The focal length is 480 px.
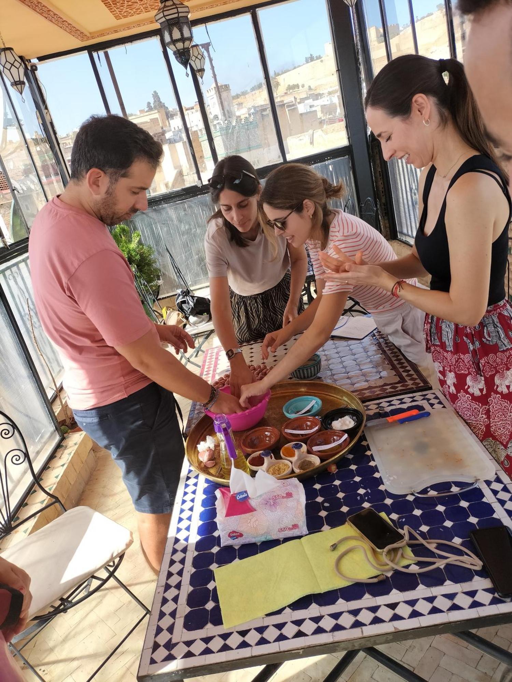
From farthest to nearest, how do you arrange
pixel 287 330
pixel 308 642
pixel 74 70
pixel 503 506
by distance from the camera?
pixel 74 70 → pixel 287 330 → pixel 503 506 → pixel 308 642

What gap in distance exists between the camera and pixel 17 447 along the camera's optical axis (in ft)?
10.2

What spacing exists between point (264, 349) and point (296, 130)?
5783 millimetres

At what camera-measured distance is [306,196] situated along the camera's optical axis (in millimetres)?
1843

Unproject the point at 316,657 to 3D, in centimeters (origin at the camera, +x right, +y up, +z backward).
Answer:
(22, -117, -176)

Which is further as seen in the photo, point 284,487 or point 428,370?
point 428,370

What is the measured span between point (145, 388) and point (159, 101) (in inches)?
237

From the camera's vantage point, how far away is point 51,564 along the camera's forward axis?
1.84m

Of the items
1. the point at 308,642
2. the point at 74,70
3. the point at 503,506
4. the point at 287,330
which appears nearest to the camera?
the point at 308,642

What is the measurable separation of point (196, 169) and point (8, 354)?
450 cm

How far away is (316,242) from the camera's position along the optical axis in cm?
202

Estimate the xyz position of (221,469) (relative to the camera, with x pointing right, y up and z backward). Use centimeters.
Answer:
(-11, -39, -146)

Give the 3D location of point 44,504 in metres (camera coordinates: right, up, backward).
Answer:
(-1.26, -0.97, -2.83)

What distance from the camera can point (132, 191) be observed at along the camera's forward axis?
154 centimetres

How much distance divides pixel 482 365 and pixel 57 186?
6277 mm

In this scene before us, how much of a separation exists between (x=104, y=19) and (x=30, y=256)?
5.43 m

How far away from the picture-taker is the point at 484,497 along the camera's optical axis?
1.11 meters

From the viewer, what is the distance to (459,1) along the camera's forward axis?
11.3 inches

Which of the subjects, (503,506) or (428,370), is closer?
(503,506)

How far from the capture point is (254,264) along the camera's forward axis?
2424 millimetres

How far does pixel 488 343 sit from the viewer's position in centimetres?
141

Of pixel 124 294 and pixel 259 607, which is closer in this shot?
pixel 259 607

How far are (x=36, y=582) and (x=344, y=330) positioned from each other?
5.43ft
